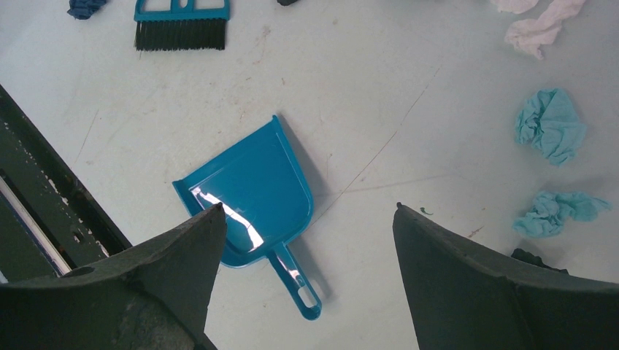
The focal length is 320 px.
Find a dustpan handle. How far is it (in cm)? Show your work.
Position in the image: (282, 260)
Opposite edges: (274, 247), (317, 317)
Size in the image = √((317 − 274)² + (317 − 247)²) = 82 px
True size ≈ 7.6 cm
Distance from the camera = focal length × true size / size in the image = 320 × 7.6 / 82 = 29.7 cm
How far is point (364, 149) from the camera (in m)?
0.303
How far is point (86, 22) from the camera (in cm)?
36.0
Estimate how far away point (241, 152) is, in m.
0.322
